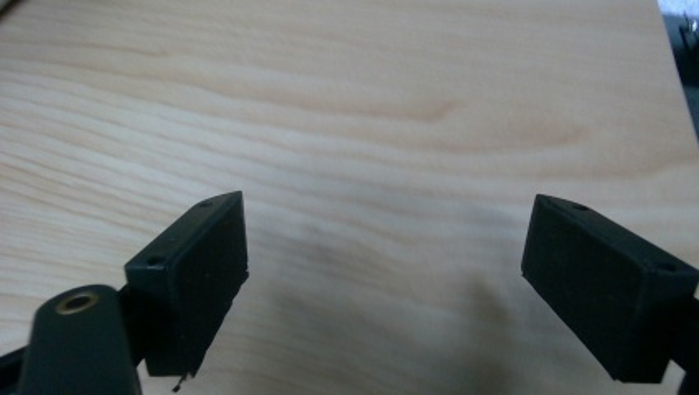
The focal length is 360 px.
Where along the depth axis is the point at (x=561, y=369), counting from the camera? 4.1 in
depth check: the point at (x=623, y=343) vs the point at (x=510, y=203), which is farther the point at (x=510, y=203)
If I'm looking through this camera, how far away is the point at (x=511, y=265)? 4.7 in
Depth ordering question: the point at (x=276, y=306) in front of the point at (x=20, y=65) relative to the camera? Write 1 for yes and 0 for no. 1
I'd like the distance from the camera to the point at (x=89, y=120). 5.9 in
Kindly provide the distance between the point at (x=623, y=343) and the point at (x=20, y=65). 9.6 in
